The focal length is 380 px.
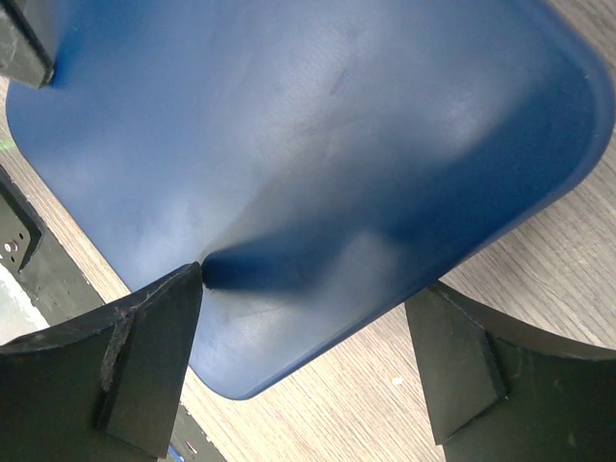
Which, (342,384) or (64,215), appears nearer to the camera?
(342,384)

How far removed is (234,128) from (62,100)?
8.9 centimetres

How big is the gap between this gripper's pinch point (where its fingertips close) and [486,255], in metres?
0.080

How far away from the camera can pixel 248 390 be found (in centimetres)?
15.5

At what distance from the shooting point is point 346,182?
0.112 meters

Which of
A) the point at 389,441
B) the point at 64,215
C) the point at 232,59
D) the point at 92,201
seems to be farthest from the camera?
the point at 64,215

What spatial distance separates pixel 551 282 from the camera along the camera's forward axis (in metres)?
0.152

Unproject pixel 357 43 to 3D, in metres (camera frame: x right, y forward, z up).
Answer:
(0.013, 0.101, 0.050)

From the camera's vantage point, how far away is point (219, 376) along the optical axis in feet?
0.526

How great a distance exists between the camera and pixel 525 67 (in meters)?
0.086

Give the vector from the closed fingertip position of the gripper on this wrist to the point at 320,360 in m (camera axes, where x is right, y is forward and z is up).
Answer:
(0.009, 0.075, -0.059)

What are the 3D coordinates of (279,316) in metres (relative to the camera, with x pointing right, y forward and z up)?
(-0.011, 0.137, -0.031)

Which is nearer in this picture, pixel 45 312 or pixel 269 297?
pixel 269 297

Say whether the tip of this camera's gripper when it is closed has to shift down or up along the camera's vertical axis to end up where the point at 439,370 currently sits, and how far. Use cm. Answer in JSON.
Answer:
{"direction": "down", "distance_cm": 2.3}

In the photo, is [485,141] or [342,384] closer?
[485,141]

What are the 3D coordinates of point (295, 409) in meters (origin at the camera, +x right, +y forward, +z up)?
(-0.009, 0.248, -0.118)

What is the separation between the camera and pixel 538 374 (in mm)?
63

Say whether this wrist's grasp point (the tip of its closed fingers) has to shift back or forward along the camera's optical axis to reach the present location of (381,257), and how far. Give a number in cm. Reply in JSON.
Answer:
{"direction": "back", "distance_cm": 3.5}

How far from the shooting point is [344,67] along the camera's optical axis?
104 millimetres

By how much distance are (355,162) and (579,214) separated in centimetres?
9.4

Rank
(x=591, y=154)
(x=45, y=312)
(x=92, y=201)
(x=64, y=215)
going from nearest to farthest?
(x=591, y=154) < (x=92, y=201) < (x=64, y=215) < (x=45, y=312)

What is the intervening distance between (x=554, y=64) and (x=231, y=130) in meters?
0.091

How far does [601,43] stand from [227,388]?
0.187 m

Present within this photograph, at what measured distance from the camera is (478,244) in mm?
102

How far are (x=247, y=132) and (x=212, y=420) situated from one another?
0.260 m

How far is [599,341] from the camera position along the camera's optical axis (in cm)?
15.0

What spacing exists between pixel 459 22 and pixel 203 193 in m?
0.096
